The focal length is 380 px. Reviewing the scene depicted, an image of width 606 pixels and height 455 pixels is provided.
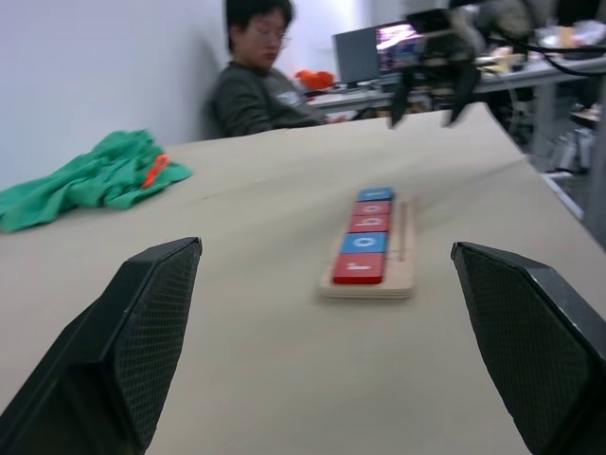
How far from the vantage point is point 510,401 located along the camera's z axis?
7.4 centimetres

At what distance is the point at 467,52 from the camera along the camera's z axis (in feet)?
1.109

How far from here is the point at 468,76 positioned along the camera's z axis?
34.5 centimetres

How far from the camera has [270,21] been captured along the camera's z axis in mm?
1087

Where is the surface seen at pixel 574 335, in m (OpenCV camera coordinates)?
(0.043, 0.017, 0.059)

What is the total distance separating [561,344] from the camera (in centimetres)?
6.1

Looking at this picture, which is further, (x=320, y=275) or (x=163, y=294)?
(x=320, y=275)

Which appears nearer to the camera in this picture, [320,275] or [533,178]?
[320,275]

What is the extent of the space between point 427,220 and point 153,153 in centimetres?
45.1

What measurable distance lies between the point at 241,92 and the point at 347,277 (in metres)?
0.943

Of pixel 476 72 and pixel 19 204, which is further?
pixel 19 204

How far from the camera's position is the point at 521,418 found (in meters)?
0.071

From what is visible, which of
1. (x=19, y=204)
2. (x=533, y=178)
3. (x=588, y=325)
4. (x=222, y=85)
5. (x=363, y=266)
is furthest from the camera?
(x=222, y=85)

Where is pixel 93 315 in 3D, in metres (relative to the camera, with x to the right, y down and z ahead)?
(-0.035, 0.014, 0.062)

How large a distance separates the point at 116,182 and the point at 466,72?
434 mm

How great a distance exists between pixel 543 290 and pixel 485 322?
21 millimetres

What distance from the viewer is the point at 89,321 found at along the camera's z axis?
0.199ft

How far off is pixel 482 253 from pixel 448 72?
1.067 feet

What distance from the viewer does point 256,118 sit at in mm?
1029

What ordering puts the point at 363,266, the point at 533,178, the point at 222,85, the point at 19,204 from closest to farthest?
the point at 363,266 → the point at 533,178 → the point at 19,204 → the point at 222,85

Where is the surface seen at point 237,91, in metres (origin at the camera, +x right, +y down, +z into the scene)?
(-0.184, -0.387, 1.047)

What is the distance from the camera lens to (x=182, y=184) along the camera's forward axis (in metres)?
0.540

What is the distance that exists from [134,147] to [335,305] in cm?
46.9
